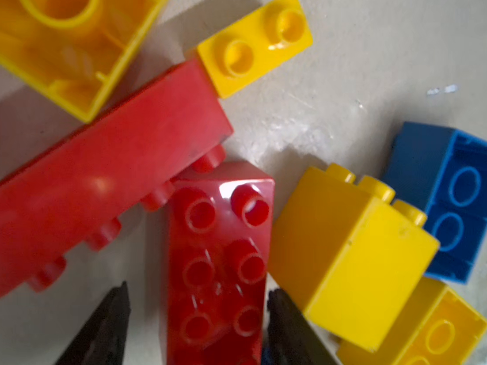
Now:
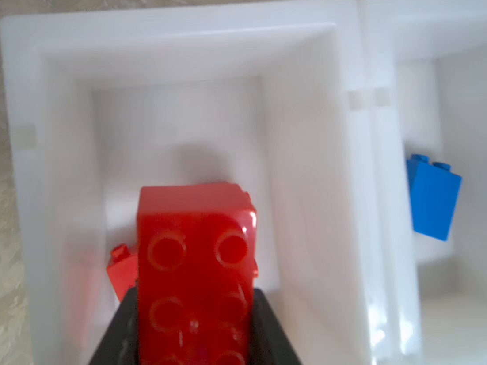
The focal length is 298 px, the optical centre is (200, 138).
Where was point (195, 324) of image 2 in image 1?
moved
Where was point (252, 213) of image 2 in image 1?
moved
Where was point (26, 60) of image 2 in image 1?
out of view
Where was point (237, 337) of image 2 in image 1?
moved
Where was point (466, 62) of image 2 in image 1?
out of view
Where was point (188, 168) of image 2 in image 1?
out of view
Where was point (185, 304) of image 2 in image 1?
moved
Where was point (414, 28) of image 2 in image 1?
out of view
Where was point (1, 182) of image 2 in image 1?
out of view
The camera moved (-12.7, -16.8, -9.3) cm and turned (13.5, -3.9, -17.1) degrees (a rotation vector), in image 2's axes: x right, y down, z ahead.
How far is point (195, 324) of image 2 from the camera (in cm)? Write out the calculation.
In image 1: it moved, so can't triangulate
Estimated depth: about 7.6 cm
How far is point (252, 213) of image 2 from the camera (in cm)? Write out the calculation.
In image 1: it moved, so can't triangulate
Estimated depth: about 7.6 cm
